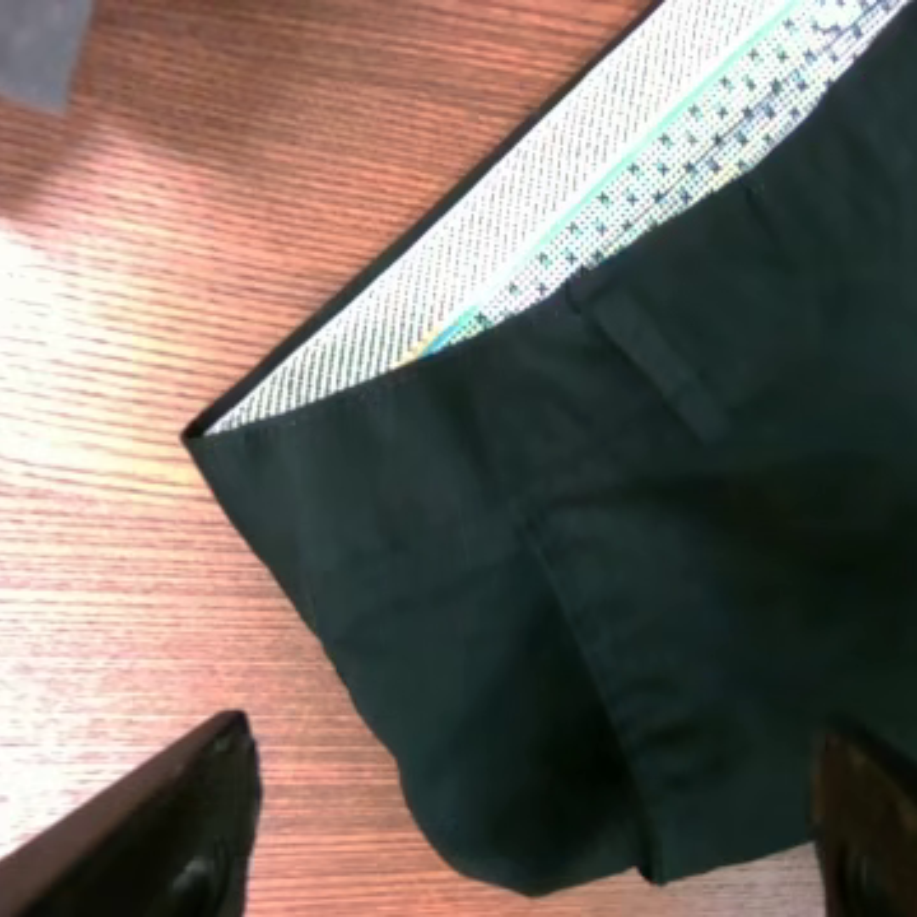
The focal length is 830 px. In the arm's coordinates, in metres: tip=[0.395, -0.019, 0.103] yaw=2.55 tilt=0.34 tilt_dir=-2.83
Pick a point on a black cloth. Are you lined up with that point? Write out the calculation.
Black cloth: at (892, 462)
Spot straight below the gripper: (440, 512)
Offset right in the image ~ 0.127 m
Offset up in the image ~ 0.008 m
Image right, in the arm's axes = (cos(yaw), sin(yaw)) = (cos(2.55), sin(2.55)) = (-0.830, 0.558)
Image up, in the arm's axes = (-sin(yaw), cos(yaw)) = (-0.558, -0.830)
Move = offset right * image right + offset up * image up = 0.127 * (-0.830, 0.558) + 0.008 * (-0.558, -0.830) = (-0.110, 0.064) m
New position = tip + move = (0.395, -0.019) + (-0.110, 0.064) = (0.285, 0.045) m
Distance to move = sqrt((-0.110)**2 + 0.064**2) = 0.127 m
Lined up (within 0.02 m)? 0.127 >= 0.02, so no
